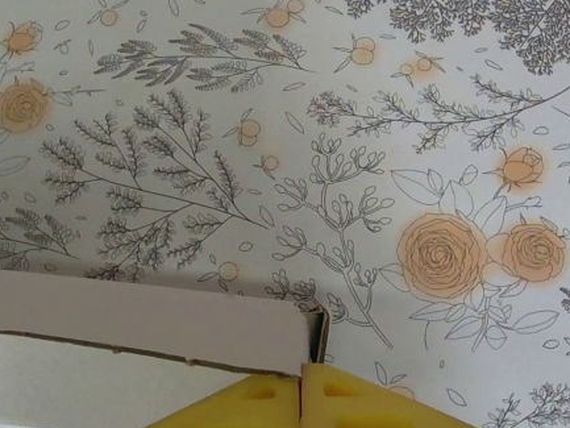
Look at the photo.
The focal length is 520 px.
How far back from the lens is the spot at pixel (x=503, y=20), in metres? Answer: 0.248 m
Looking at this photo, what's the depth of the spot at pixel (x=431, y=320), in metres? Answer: 0.228 m
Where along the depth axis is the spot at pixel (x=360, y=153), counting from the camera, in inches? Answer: 9.6 in
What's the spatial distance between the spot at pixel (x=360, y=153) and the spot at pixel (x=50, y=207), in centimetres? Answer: 15.3 cm
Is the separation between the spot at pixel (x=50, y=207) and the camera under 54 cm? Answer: yep
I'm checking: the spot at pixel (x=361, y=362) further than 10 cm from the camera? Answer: yep
